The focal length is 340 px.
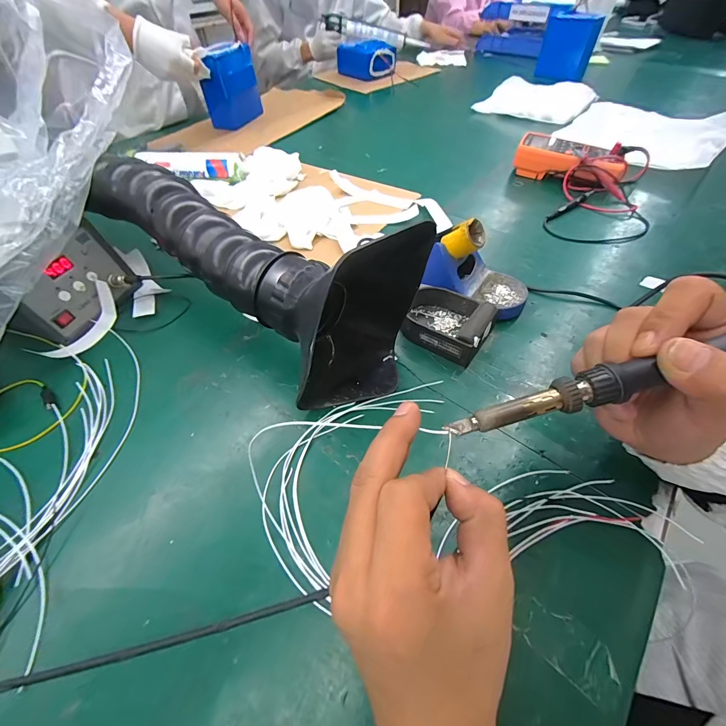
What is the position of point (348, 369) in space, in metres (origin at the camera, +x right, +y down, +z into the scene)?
(-0.015, 0.007, 0.353)

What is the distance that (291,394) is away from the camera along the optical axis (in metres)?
0.353

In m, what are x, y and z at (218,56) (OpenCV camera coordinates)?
(-0.308, -0.654, 0.729)

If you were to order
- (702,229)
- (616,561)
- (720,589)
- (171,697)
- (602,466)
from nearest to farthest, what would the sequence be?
(171,697) → (616,561) → (602,466) → (720,589) → (702,229)

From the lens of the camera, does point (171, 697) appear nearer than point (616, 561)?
Yes

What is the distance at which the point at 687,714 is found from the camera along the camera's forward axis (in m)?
0.288

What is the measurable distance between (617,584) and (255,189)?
70.6 cm

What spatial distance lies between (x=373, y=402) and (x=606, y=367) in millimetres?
204

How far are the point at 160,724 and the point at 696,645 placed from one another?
448mm

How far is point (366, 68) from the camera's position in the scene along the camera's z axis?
106.6 centimetres

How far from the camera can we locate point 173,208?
1.190 feet

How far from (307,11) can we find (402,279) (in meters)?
1.405

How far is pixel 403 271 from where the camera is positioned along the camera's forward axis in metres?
0.329

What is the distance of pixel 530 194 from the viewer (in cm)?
62.2

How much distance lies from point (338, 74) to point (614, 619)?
4.629ft

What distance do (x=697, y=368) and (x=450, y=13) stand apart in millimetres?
1984

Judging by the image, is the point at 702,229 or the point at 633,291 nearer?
the point at 633,291

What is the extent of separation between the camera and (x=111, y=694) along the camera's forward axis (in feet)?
0.699

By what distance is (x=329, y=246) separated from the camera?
51.7 cm

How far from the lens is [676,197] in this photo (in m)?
0.583

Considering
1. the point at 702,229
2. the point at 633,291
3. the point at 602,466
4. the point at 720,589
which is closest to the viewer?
the point at 602,466

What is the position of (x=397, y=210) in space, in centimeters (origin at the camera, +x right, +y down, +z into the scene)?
(5.8, -25.9, 58.1)

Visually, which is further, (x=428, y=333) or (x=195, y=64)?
(x=195, y=64)
